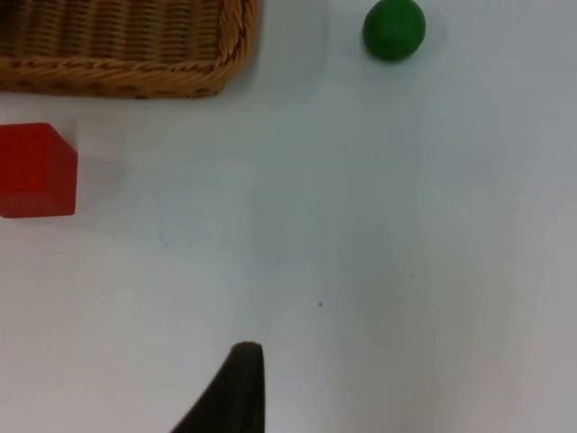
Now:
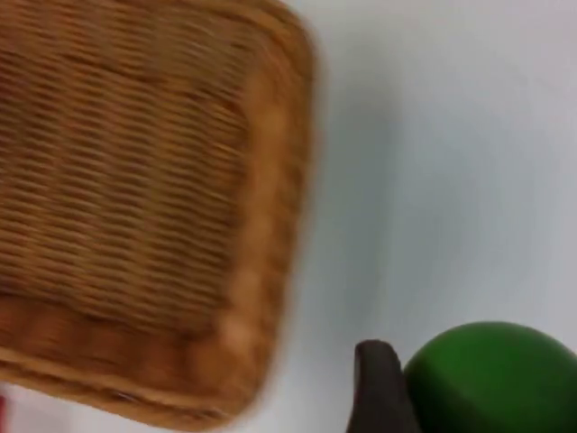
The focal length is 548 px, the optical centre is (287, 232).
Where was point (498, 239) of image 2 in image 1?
out of view
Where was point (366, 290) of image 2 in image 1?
[321, 46]
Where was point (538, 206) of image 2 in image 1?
out of view
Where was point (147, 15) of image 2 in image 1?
out of view
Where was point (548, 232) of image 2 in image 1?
out of view
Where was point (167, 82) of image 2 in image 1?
out of view
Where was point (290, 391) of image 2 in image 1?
[279, 117]
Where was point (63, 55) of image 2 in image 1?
out of view
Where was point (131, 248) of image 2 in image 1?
[152, 35]
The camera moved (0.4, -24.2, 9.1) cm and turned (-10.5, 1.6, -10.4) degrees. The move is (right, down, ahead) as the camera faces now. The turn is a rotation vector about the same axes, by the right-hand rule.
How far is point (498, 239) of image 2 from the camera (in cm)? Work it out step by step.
Match in image 1: out of view, so can't triangulate
Depth ≈ 30.5 cm
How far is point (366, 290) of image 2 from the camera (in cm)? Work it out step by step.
Match in image 1: (321, 46)
Lens distortion: small
Corrected for the turn = (321, 46) rotated by (10.5, -1.6, 10.4) degrees = (353, -65)
Parallax in y = -65 - 290 = -355 px
Pixels from centre = -65 - 232 = -297 px
Depth = (focal length × move down - pixels from centre × move ahead) / parallax = (548 × (-24.2) - (-297) × 9.1) / (-355) = (-13261.6 - (-2702.7)) / (-355) = -10558.9 / (-355) = 29.7 cm
